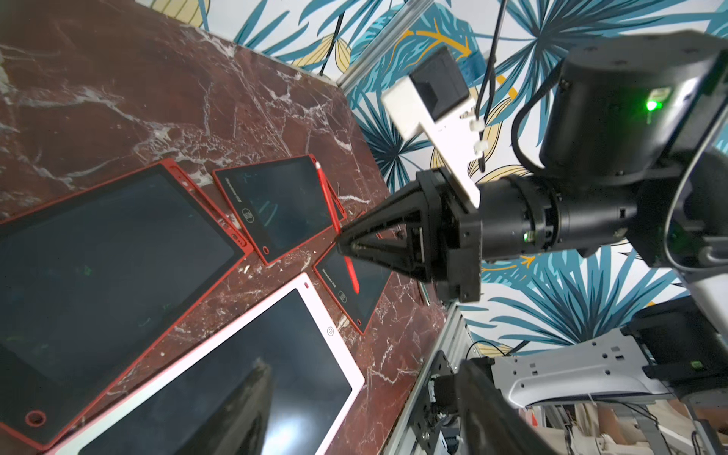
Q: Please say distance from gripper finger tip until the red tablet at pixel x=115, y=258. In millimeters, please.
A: 275
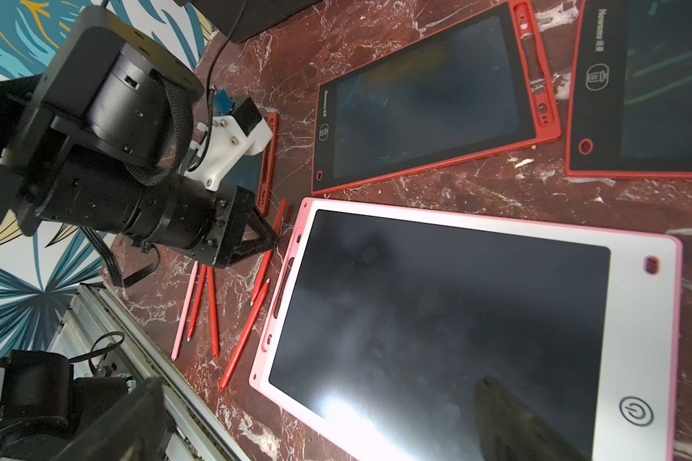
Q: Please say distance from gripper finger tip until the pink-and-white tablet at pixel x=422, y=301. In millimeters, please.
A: 172
